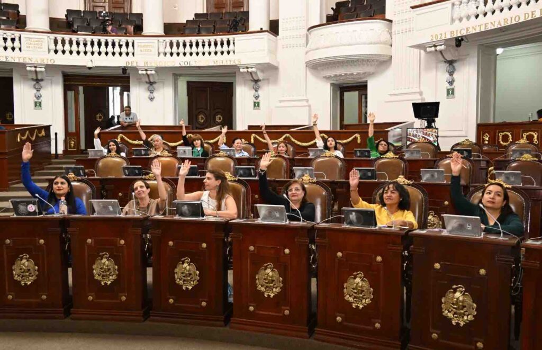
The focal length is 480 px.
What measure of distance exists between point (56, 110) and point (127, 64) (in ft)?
7.82

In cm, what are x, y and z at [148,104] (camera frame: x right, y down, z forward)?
(-342, -198, 1340)

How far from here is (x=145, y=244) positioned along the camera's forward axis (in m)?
3.39

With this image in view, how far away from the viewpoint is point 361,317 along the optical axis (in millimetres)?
2752

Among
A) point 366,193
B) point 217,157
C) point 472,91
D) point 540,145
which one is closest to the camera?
point 366,193

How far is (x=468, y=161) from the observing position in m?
5.36

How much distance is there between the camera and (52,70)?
12742 millimetres

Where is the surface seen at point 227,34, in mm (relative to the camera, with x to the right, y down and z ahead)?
(-1101, -3595, 12273)

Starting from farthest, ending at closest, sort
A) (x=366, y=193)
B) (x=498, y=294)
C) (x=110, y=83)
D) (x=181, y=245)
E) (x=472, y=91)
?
(x=110, y=83)
(x=472, y=91)
(x=366, y=193)
(x=181, y=245)
(x=498, y=294)

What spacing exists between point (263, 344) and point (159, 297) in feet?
2.55

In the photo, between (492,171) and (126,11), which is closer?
(492,171)

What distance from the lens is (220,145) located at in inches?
332

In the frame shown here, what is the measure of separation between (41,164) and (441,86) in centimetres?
836

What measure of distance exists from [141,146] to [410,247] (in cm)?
776

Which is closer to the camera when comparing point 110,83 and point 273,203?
point 273,203

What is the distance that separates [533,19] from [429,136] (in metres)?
2.48

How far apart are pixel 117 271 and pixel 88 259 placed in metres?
0.22

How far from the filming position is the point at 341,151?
7.61 metres

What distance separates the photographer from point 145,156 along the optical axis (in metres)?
7.19

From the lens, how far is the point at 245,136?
9.75 metres

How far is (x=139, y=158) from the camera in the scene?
705 centimetres

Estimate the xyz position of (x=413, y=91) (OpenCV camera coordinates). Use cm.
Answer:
(310, -181, 1048)

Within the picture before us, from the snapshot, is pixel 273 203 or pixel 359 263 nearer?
pixel 359 263
